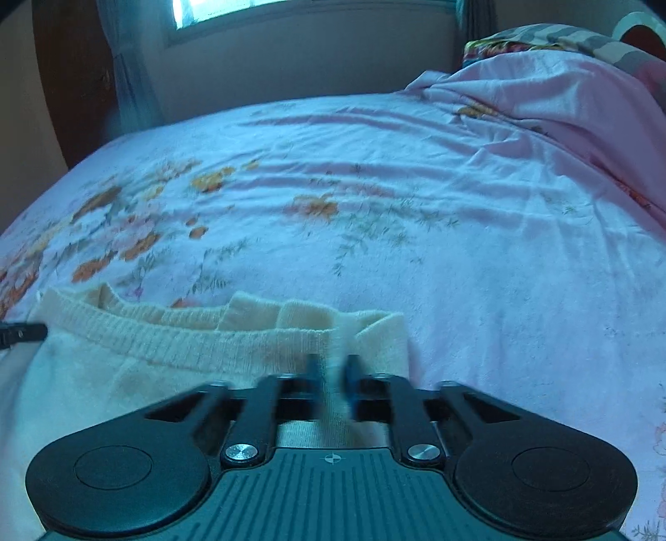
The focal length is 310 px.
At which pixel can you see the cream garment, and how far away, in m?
[145,354], 0.192 m

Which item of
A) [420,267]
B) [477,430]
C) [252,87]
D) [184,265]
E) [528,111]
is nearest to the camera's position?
[477,430]

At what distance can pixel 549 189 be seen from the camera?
0.999 feet

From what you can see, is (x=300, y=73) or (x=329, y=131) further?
(x=300, y=73)

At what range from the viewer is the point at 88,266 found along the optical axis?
0.28m

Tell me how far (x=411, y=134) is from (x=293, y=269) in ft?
1.20

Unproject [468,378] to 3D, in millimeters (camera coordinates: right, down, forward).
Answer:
(77, 52, 160)

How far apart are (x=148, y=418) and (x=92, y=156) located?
4.021ft

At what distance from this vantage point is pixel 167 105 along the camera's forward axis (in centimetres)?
143.6

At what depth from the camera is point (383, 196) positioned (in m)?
0.31

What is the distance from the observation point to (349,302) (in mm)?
209

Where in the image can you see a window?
[233,6]

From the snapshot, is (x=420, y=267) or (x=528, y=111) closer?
(x=420, y=267)

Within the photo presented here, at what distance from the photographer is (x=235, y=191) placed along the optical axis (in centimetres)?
36.2

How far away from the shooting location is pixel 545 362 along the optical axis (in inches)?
6.27

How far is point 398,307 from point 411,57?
1.59 meters

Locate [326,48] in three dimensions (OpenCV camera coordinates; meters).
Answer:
(-0.032, -1.203, 1.228)

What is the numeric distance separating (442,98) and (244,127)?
46.4 cm

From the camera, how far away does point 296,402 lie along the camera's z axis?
89 millimetres
